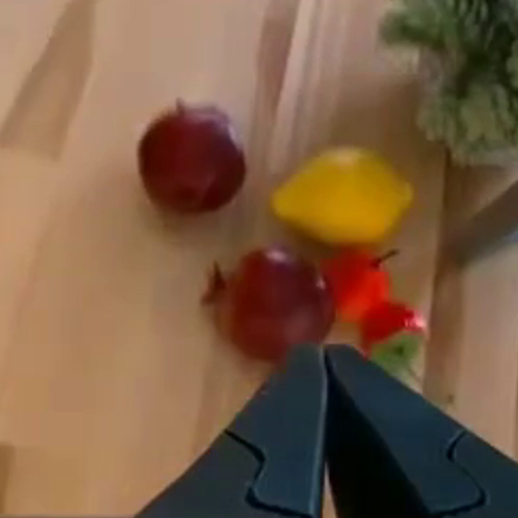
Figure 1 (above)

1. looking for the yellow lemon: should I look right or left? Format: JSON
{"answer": "right"}
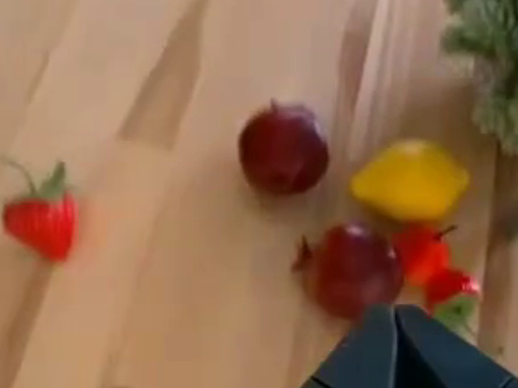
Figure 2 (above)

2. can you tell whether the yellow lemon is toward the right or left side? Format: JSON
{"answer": "right"}
